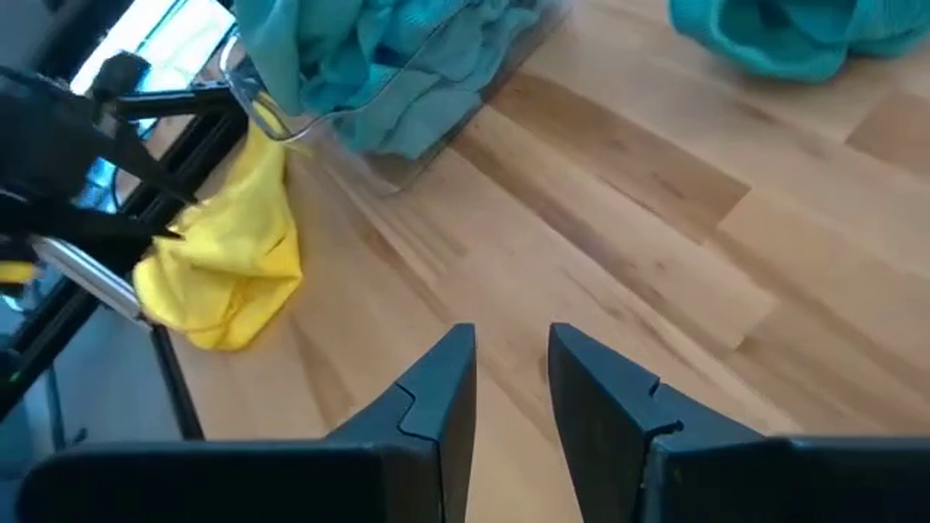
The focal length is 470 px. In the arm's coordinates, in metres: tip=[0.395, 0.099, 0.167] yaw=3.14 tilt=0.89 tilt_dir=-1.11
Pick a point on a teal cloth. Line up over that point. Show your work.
Teal cloth: at (789, 38)
Going straight down, the gripper lands at: (652, 411)
Error right in the picture: about 0.107 m
Error up in the picture: about 0.195 m
Picture right, in the arm's axes = (cos(yaw), sin(yaw)) = (cos(3.14), sin(3.14)) = (-1.000, 0.002)
Picture up, in the arm's axes = (-sin(yaw), cos(yaw)) = (-0.002, -1.000)
Move = error right * picture right + error up * picture up = 0.107 * (-1.000, 0.002) + 0.195 * (-0.002, -1.000) = (-0.107, -0.195) m
New position = tip + move = (0.395, 0.099) + (-0.107, -0.195) = (0.288, -0.096) m
Length of the move = sqrt((-0.107)^2 + (-0.195)^2) = 0.222 m
Lined up to begin with (within 0.02 m)? 0.222 >= 0.02, so no
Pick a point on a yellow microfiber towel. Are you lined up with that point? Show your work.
Yellow microfiber towel: at (218, 278)
Going straight down, the gripper lands at: (652, 411)
Error right in the picture: about -0.353 m
Error up in the picture: about 0.129 m
Picture right, in the arm's axes = (cos(yaw), sin(yaw)) = (cos(3.14), sin(3.14)) = (-1.000, 0.002)
Picture up, in the arm's axes = (-sin(yaw), cos(yaw)) = (-0.002, -1.000)
Move = error right * picture right + error up * picture up = -0.353 * (-1.000, 0.002) + 0.129 * (-0.002, -1.000) = (0.353, -0.130) m
New position = tip + move = (0.395, 0.099) + (0.353, -0.130) = (0.748, -0.031) m
Length of the move = sqrt(0.353^2 + (-0.130)^2) = 0.376 m
Lined up (within 0.02 m)? 0.376 >= 0.02, so no
